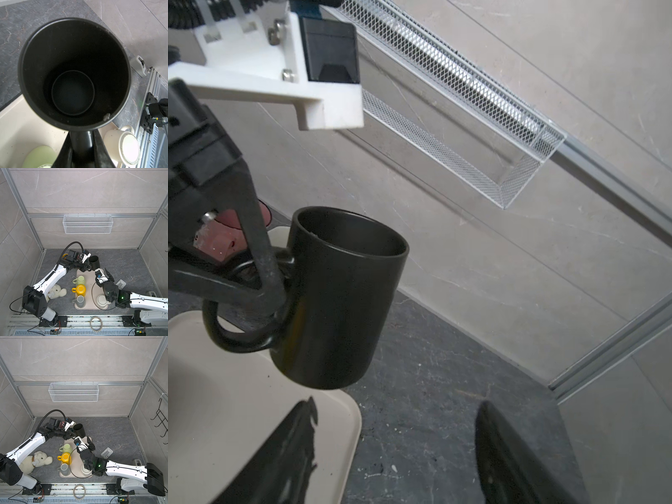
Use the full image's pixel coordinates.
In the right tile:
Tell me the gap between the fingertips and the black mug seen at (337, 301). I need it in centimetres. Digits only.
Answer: 8.0
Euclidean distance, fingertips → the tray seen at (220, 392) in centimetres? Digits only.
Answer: 32.3
